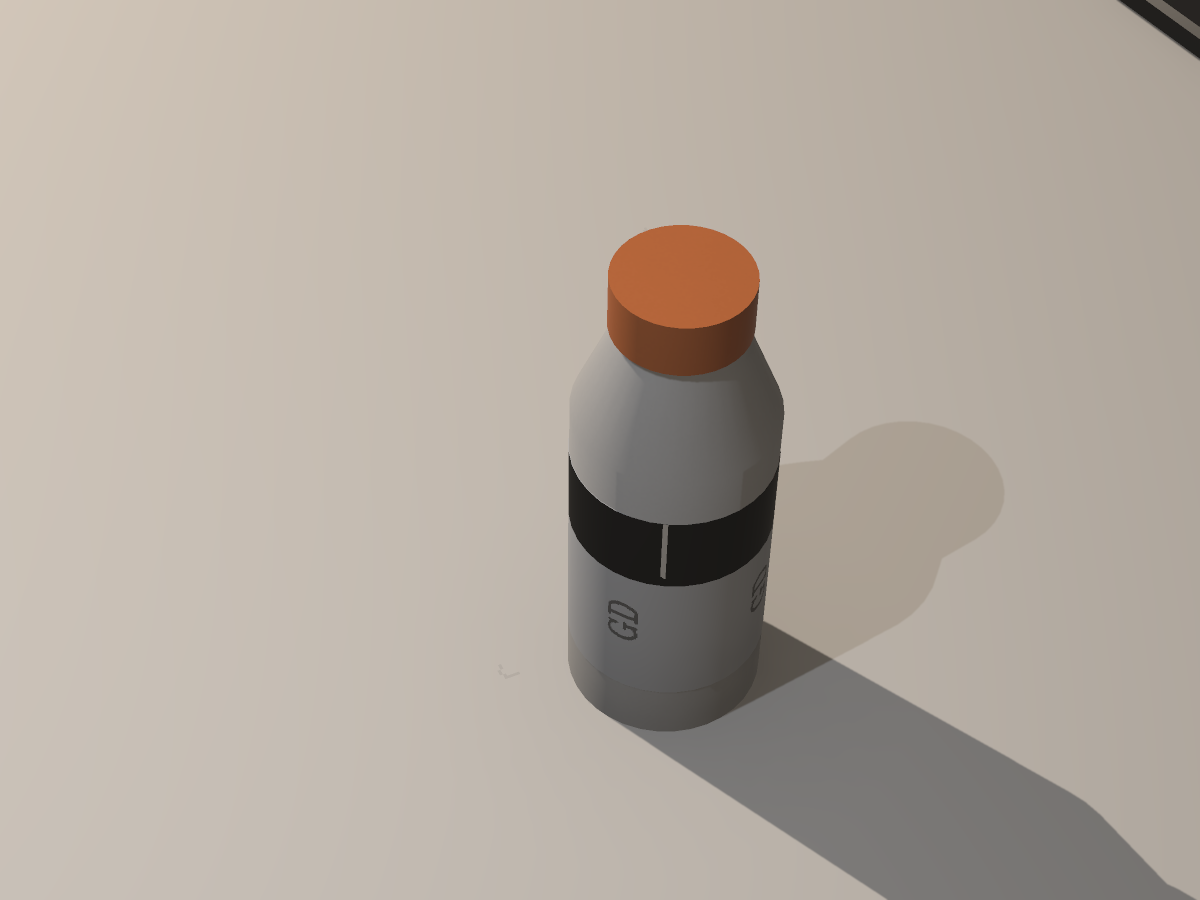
Prompt: Estimate depth: the bottle at (672, 485). [cm] Digits only.
Response: 46.8

Prompt: What's the distance to point (774, 436) from the camera position (cm)? Digits only.
Response: 47.6

Prompt: Would you say point (600, 523) is behind point (806, 51), depth-wise, from the camera's view?
Response: No

Prompt: How much greater is the camera distance to point (573, 366) than to point (673, 303) (cm)? Digits only.
Response: 15.9

Prompt: is point (528, 446) further away than 100 cm from cam
Response: No

Prompt: Using depth, how far is point (673, 303) from the bottle at (672, 485) (cm)? Digits only.
Response: 4.0

